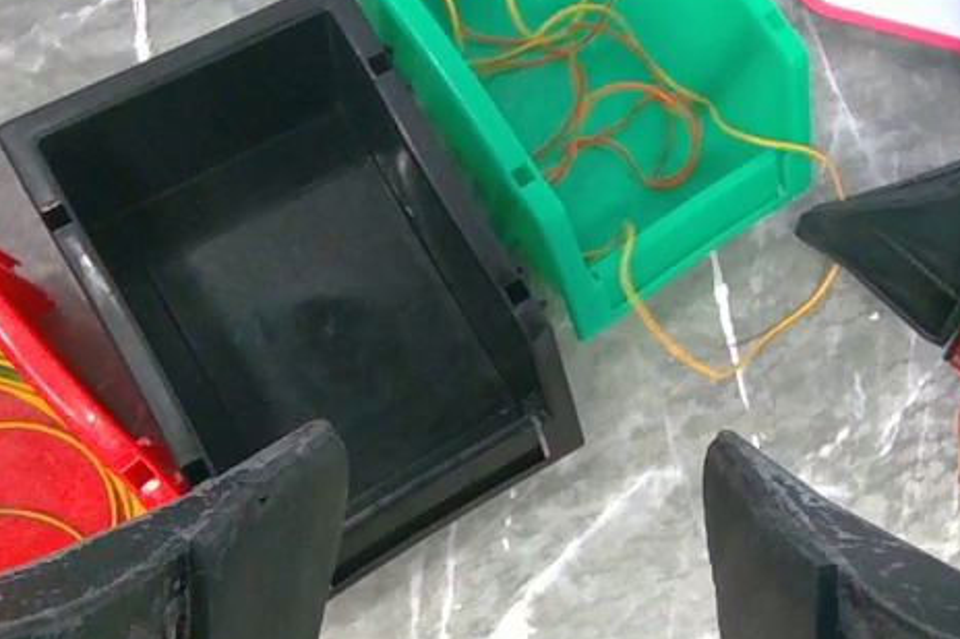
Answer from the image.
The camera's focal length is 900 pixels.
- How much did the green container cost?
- I can't tell from the image.
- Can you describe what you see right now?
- I see an empty black bin between a green bin with orange and yellow cords and a red bin holding yellow cord, all on a grey marbled surface with dark gripper fingers in view.
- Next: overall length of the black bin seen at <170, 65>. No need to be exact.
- 18 cm
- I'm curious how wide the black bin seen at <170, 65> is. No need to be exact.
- 12 cm
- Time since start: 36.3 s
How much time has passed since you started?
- 36.3 seconds.
